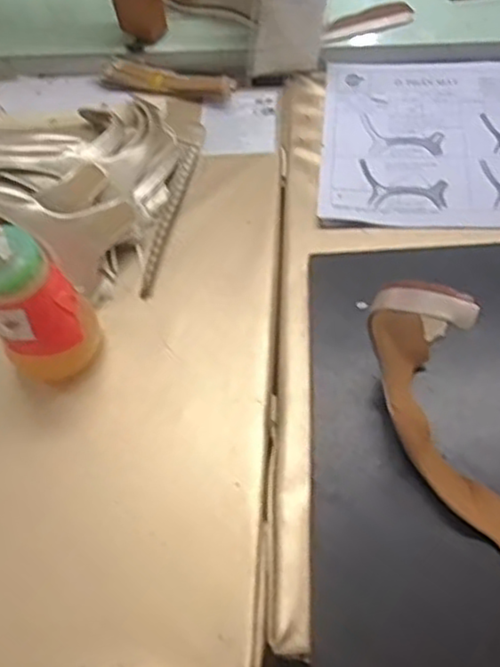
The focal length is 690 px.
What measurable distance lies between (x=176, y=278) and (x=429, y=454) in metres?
0.250

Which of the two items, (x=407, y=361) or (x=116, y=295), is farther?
(x=116, y=295)

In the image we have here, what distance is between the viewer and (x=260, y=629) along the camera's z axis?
1.495 feet

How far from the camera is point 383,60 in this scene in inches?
26.46

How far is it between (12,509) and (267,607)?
0.604 feet

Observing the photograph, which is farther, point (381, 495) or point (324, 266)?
point (324, 266)

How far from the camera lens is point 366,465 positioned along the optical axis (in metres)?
0.477

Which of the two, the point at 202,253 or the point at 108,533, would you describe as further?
the point at 202,253

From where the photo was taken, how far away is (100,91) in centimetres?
70.4

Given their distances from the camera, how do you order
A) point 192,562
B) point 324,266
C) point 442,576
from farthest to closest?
point 324,266
point 192,562
point 442,576

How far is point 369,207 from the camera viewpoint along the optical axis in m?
0.599

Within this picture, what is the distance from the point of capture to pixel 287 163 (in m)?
0.640

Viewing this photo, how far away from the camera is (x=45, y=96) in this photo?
28.33 inches

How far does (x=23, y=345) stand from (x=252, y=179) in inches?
9.73

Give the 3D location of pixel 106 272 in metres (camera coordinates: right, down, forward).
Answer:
(-0.117, -0.053, 0.588)

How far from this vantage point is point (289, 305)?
56.5 centimetres

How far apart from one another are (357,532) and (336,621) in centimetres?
5.0

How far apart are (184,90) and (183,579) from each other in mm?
443

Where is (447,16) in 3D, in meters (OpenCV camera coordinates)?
(0.207, -0.335, 0.676)

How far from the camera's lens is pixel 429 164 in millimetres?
615

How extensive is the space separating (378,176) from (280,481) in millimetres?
285

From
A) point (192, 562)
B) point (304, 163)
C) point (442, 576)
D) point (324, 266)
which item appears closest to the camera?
point (442, 576)

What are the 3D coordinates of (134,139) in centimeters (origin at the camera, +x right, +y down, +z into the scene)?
(-10.3, -17.4, 61.6)
